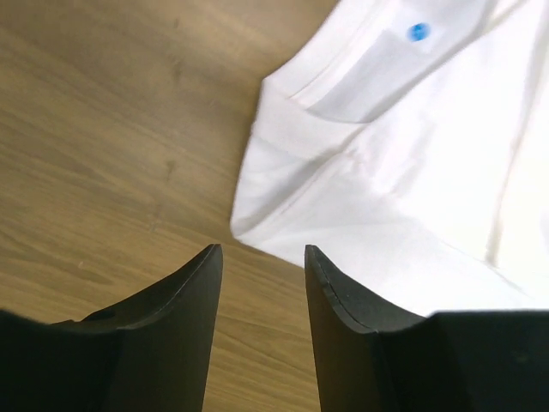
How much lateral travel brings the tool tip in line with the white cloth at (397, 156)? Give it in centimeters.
right 8.3
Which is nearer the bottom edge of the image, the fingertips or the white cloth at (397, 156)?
the fingertips
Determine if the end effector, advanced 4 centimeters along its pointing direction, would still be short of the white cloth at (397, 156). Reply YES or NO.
YES
